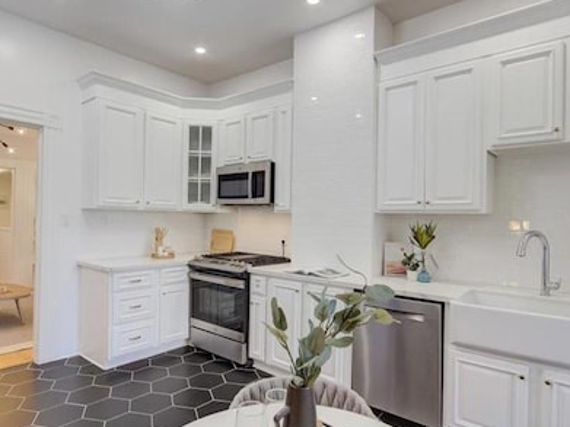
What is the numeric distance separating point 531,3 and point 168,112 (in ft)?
11.1

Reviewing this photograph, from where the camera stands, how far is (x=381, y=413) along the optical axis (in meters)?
2.82

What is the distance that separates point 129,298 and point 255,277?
1.20 metres

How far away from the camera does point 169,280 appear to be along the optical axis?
390 cm

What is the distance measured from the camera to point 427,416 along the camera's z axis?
8.34ft

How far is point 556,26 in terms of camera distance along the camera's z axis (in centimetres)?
249

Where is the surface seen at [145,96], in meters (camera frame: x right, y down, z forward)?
(-1.48, -1.22, 4.08)

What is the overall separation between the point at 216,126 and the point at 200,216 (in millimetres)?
1254

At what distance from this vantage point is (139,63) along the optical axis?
443 centimetres

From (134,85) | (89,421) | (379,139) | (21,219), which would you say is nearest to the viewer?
(89,421)

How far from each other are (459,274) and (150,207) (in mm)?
3025

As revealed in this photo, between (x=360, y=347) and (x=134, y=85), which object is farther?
(x=134, y=85)

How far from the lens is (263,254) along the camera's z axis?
175 inches

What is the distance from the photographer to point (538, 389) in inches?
85.0

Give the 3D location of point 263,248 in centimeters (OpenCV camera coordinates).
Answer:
(-26, 41, 449)

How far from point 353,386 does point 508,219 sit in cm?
168

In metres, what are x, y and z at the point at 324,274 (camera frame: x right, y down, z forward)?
(0.32, 0.51, 3.19)

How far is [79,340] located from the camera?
3.79m

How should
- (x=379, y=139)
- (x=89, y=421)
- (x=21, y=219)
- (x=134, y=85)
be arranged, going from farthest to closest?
(x=21, y=219)
(x=134, y=85)
(x=379, y=139)
(x=89, y=421)

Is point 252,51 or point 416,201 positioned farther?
point 252,51

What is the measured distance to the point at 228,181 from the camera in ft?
14.1

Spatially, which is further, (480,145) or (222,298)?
(222,298)

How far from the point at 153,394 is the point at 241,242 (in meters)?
2.08
